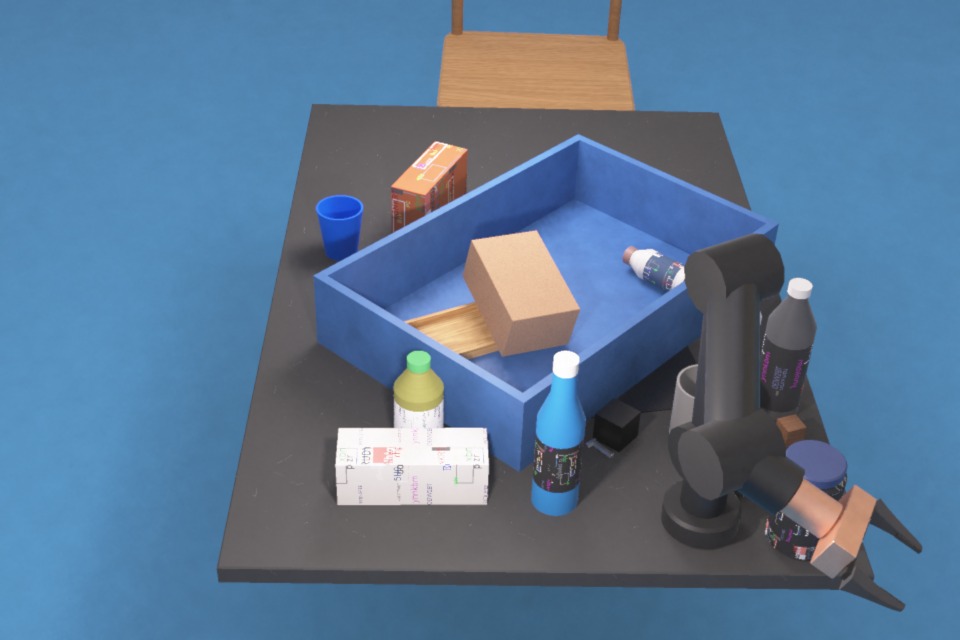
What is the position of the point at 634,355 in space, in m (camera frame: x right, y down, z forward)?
(0.217, 0.050, 1.814)

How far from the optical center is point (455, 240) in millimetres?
2046

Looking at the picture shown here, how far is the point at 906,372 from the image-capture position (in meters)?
2.869

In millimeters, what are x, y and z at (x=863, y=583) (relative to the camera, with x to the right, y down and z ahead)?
(375, 258, 1262)

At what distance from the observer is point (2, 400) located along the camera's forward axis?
2.707 metres

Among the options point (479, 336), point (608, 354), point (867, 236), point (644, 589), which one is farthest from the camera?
point (867, 236)

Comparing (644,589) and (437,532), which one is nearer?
(437,532)

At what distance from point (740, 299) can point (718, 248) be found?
0.063 meters

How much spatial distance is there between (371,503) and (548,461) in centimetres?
23.7

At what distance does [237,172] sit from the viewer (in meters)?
3.486

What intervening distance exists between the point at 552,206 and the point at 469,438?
67.9cm

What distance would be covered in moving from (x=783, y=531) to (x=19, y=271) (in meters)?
2.142

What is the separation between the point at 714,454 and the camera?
1281mm

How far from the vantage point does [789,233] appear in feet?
10.885

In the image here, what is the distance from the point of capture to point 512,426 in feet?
5.487

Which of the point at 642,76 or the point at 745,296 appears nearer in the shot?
the point at 745,296

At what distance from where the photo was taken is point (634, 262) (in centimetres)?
205.1

